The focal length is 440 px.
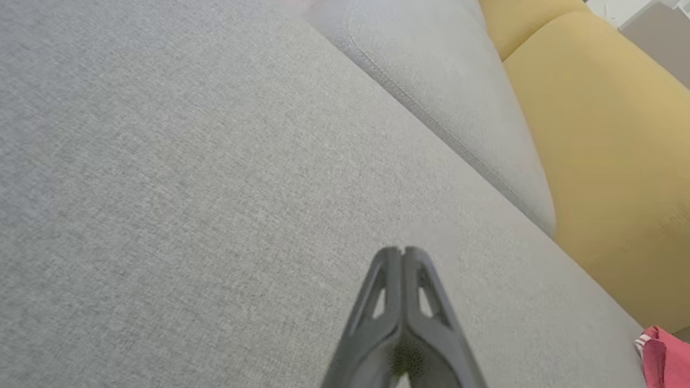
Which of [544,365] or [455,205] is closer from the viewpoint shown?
[544,365]

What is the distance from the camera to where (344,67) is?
46.2cm

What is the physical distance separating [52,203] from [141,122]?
0.07 meters

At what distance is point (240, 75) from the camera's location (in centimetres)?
31.5

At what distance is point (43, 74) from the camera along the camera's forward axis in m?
0.22

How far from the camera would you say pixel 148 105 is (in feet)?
0.81

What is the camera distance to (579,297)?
481 mm

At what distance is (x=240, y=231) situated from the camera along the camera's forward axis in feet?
0.76

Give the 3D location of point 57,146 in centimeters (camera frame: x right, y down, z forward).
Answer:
(-12.1, -2.0, 20.2)

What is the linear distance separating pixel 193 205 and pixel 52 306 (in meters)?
0.07

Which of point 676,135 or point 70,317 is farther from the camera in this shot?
point 676,135

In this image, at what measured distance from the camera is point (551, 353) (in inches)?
13.77

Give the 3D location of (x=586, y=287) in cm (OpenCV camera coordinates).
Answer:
(30.8, 11.9, 52.7)

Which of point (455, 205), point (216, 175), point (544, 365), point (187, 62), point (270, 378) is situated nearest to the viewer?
point (270, 378)

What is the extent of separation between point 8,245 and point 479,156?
653mm

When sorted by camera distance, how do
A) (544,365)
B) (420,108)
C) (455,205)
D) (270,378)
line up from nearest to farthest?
(270,378) < (544,365) < (455,205) < (420,108)

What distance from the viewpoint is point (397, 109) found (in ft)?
1.57

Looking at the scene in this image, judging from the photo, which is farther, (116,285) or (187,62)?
(187,62)

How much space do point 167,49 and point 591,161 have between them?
893 mm

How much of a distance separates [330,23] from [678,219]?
661mm

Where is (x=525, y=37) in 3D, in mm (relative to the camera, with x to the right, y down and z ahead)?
(687, -599, 1650)

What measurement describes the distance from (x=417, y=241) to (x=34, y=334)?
0.754 feet

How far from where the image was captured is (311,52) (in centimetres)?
42.3
